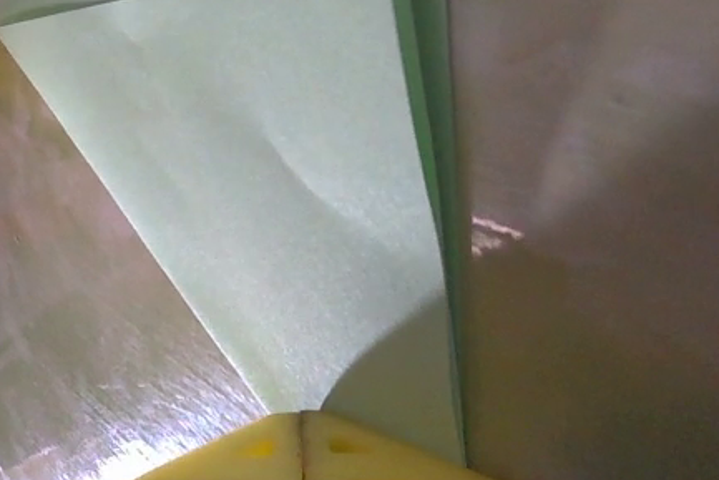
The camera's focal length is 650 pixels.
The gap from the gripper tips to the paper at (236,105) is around 5 cm.
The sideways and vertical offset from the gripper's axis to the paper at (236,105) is 1 cm to the left and 5 cm up.
